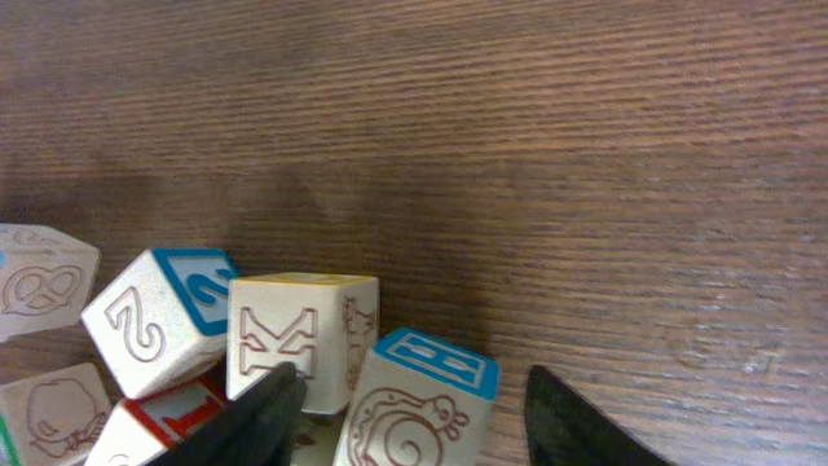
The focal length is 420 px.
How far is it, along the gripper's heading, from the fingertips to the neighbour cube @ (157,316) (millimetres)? Close to 20 millimetres.
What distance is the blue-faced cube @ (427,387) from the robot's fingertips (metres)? 0.004 metres, roughly.
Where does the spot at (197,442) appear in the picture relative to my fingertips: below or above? In the picture, the spot at (197,442) is below the fingertips.
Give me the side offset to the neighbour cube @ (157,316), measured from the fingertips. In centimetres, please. Roughly 6.8 centimetres left.
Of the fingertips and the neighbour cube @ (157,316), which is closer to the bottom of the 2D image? The fingertips are closer to the bottom edge than the neighbour cube @ (157,316).
